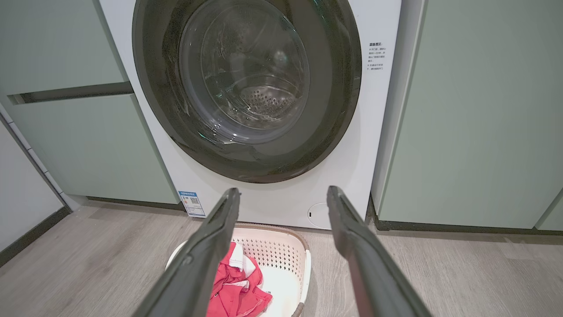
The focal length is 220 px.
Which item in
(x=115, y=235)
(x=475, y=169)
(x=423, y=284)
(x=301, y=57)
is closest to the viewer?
(x=301, y=57)

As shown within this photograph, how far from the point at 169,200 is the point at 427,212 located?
32.16 inches

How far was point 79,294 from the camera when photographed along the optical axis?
589mm

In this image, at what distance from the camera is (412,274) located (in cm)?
56.1

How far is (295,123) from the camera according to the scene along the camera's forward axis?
0.487m

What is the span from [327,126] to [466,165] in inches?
13.57

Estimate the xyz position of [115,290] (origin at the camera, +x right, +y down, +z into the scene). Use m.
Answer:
(-0.473, 0.375, 0.594)

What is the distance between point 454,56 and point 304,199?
46.6 cm

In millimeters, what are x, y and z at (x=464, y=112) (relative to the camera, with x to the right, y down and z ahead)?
(374, -95, 426)

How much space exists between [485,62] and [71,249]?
129.3cm

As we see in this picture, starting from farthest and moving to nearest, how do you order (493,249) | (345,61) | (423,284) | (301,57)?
(493,249) → (423,284) → (301,57) → (345,61)

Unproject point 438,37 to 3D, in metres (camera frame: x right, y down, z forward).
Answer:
(0.280, -0.217, 0.369)

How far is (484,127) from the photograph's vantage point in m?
0.434

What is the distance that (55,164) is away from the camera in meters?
0.786

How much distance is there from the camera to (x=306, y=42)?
39.2cm

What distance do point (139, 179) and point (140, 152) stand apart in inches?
4.83

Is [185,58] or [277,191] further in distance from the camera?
[277,191]

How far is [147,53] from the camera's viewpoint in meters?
0.456

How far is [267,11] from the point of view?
0.408 metres

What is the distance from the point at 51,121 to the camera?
26.17 inches

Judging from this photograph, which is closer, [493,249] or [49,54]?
[49,54]

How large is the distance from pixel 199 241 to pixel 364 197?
57.4 cm

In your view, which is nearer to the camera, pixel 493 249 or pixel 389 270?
pixel 389 270
